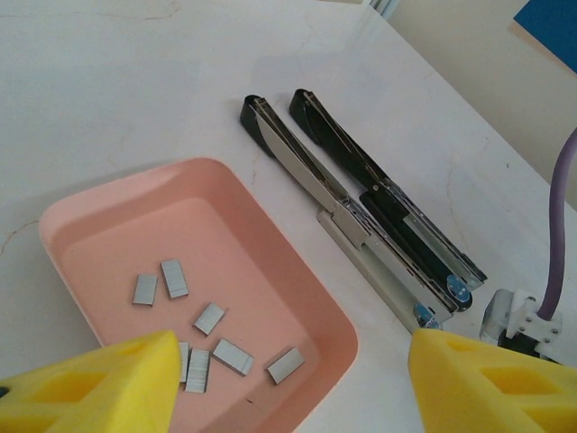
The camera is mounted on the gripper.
Looking at the wrist camera feed, what's the up/down separation between the strip @ (233, 356) and the gripper's pointing line?
A) up by 10.9 centimetres B) down by 10.9 centimetres
B)

Compute the lateral displacement of the pink tray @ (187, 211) from the center of the fingertips.
A) left by 8.4 centimetres B) right by 8.4 centimetres
A)

gripper to the strip @ (233, 356): go left or go right?
A) right B) left
B)

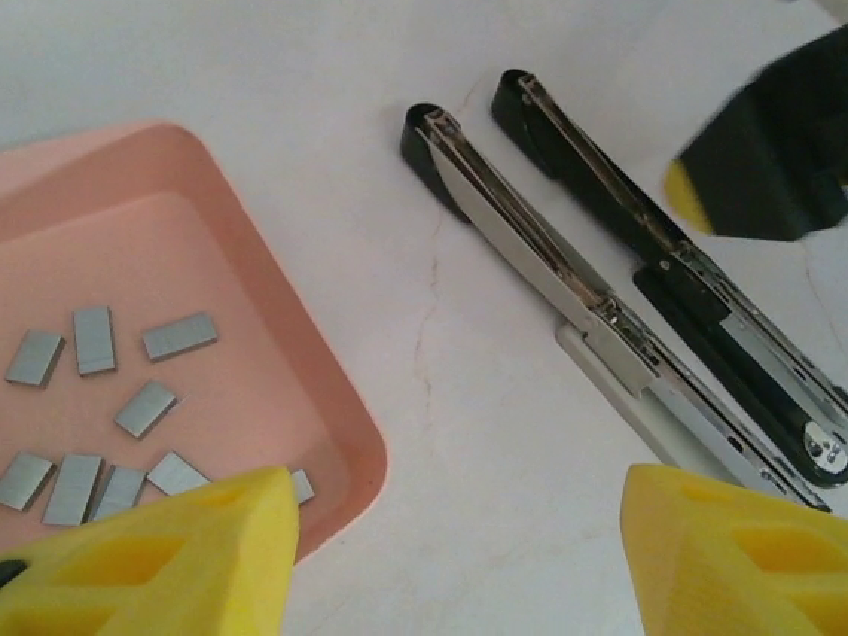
Compute the lateral displacement of the strip @ (27, 472) from the center of the fingertips.
A) right by 15.0 centimetres B) left by 15.0 centimetres
B)

gripper to the tray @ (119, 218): go left or go right?
A) right B) left
B)

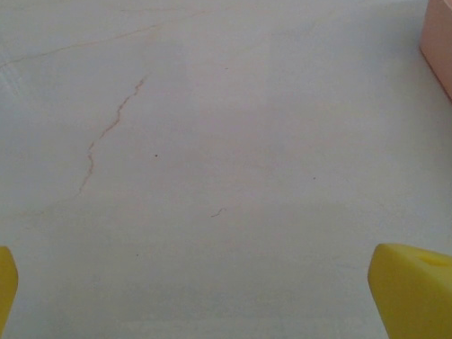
Compute the lateral displacement of the pink tray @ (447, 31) from the center of the fingertips.
A) right by 13.9 centimetres B) left by 13.9 centimetres
A)

